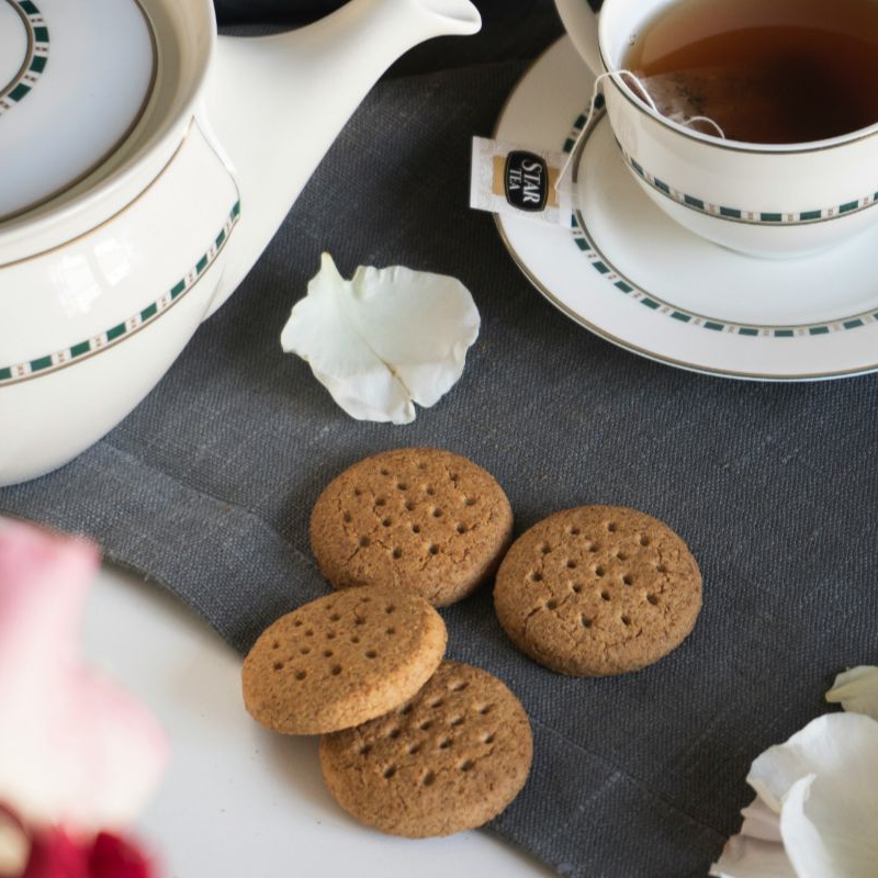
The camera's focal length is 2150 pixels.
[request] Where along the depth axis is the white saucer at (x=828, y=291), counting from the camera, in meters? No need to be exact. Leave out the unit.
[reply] 0.59
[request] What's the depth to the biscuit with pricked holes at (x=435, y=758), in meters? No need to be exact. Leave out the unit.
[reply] 0.50
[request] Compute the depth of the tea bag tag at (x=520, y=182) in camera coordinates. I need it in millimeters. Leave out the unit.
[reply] 609
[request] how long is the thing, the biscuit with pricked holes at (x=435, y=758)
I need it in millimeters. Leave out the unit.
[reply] 48
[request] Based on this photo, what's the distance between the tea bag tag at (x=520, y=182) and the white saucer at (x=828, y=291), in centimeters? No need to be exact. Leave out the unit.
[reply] 9
